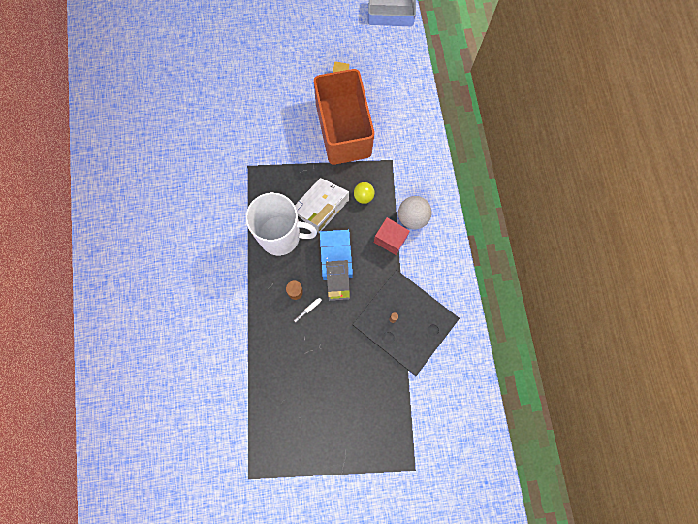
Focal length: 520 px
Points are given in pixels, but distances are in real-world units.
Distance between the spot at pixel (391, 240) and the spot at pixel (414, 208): 8 cm
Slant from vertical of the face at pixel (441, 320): 89°
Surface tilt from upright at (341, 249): 90°
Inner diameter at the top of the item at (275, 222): 9 cm
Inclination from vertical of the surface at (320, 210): 58°
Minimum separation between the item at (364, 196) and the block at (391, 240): 5 cm
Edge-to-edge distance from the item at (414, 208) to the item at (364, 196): 6 cm
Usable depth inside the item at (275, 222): 11 cm
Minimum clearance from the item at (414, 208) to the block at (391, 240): 1 cm
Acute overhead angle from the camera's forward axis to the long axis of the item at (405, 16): 89°
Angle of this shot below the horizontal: 76°
